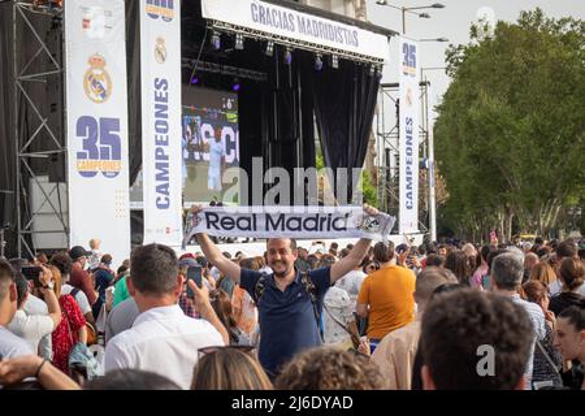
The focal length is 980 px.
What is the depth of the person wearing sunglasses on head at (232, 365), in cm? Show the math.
Edges: (190, 385), (272, 385)
True size ~ 23.5 cm
Size in the image = 272 - 190 = 82 px
Depth = focal length * true size / size in the image = 980 * 23.5 / 82 = 280.9 cm
